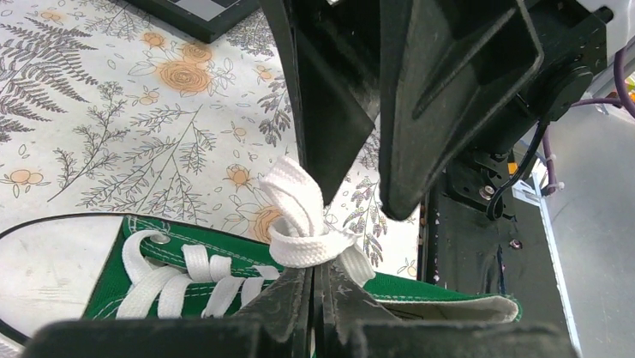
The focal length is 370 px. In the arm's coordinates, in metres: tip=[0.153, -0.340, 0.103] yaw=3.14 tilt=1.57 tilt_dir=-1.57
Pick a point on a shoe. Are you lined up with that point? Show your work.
Shoe: pixel (88, 265)
Going straight down, the gripper lands at: (271, 337)
Error right in the picture ≈ -0.094 m
Error up in the picture ≈ 0.006 m
Picture right, in the arm's axes = (cos(yaw), sin(yaw)) = (cos(3.14), sin(3.14)) = (-1.000, 0.002)
Picture up, in the arm's axes = (-sin(yaw), cos(yaw)) = (-0.002, -1.000)
Move = error right * picture right + error up * picture up = -0.094 * (-1.000, 0.002) + 0.006 * (-0.002, -1.000) = (0.094, -0.006) m
Target = tip + move = (0.153, -0.340) + (0.094, -0.006) = (0.247, -0.346) m
Distance to move = sqrt(0.094^2 + (-0.006)^2) = 0.094 m
Lined up (within 0.02 m)? 0.094 >= 0.02, so no
